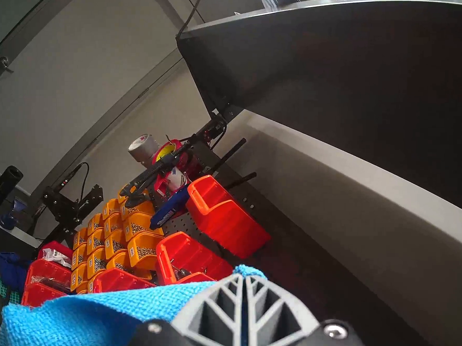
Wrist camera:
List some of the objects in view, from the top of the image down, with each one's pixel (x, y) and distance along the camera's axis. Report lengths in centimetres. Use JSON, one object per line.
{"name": "orange plastic bin", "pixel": [112, 206], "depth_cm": 83.0}
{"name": "red plastic bin", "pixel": [214, 211], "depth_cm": 39.6}
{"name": "orange plastic bin", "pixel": [95, 241], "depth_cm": 75.2}
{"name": "orange plastic bin", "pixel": [141, 248], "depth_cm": 62.9}
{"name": "red plastic bin", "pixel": [178, 249], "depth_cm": 41.7}
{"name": "red plastic bin", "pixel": [40, 269], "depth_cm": 64.5}
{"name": "red plastic bin", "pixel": [113, 279], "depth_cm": 46.5}
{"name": "red plastic bin", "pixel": [35, 294], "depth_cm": 57.3}

